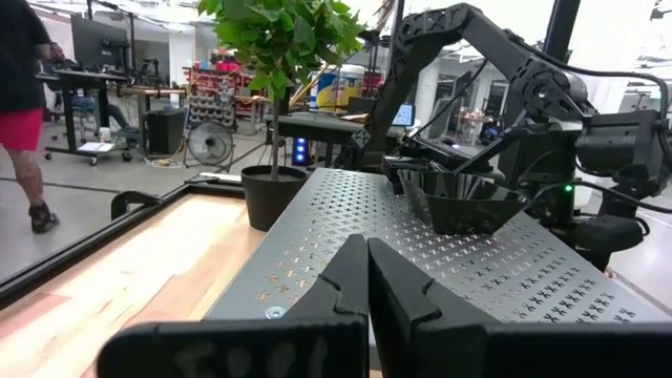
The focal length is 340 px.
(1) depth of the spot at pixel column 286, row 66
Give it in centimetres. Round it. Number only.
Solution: 51
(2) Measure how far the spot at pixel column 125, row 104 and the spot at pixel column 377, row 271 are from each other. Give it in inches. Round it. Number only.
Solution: 183
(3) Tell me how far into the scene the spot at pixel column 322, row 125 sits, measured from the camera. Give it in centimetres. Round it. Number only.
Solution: 119
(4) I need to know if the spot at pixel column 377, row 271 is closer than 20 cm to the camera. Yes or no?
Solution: Yes
